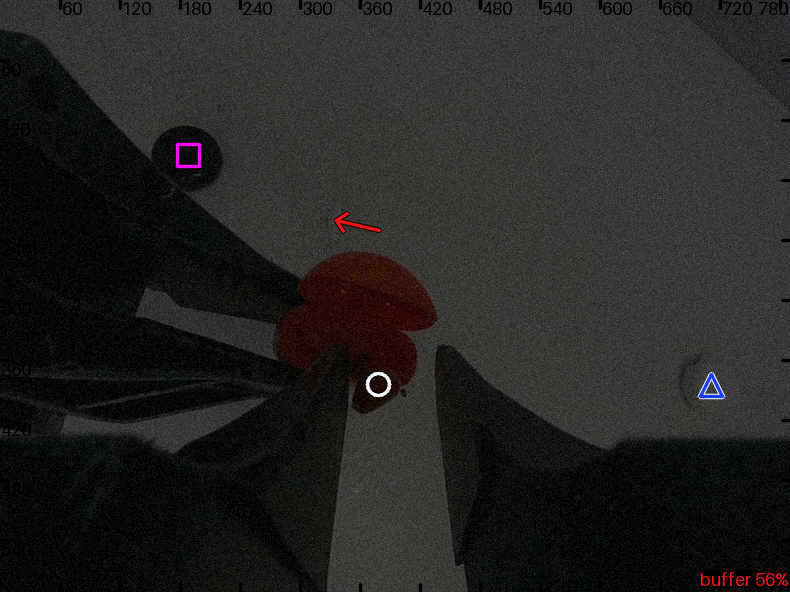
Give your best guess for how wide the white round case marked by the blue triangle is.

1.9 inches

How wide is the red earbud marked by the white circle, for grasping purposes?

0.6 inches

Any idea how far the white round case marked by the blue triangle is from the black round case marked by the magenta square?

18.0 inches

